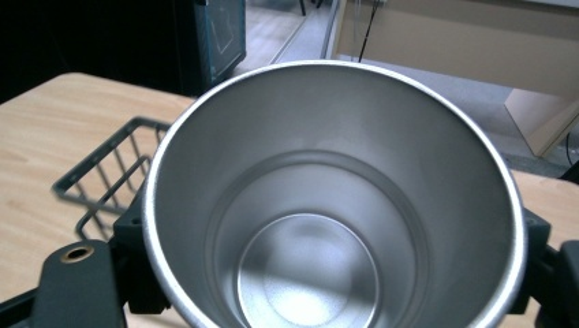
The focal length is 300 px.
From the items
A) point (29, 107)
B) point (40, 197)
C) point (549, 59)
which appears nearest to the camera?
point (40, 197)

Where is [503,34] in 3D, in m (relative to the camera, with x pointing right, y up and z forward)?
(0.898, 0.540, 1.235)

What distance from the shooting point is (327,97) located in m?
0.08

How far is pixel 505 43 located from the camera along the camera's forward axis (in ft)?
4.10

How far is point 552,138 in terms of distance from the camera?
1.48 m

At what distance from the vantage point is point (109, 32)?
3.933ft

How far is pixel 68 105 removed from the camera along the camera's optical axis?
430 mm

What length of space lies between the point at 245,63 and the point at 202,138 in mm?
1982

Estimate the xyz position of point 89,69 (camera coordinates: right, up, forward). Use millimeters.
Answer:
(-865, 410, 1277)

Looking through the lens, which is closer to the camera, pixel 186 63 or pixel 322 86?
pixel 322 86

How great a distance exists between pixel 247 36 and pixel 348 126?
2.41 m

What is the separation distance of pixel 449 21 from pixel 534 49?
14.76 inches

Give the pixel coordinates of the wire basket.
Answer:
(103, 181)

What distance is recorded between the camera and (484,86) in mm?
2081

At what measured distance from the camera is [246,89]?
0.245 feet

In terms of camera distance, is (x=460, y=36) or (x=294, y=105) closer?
(x=294, y=105)

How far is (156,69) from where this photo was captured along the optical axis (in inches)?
52.02

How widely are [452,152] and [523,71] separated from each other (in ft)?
5.38

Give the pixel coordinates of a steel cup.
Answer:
(328,205)
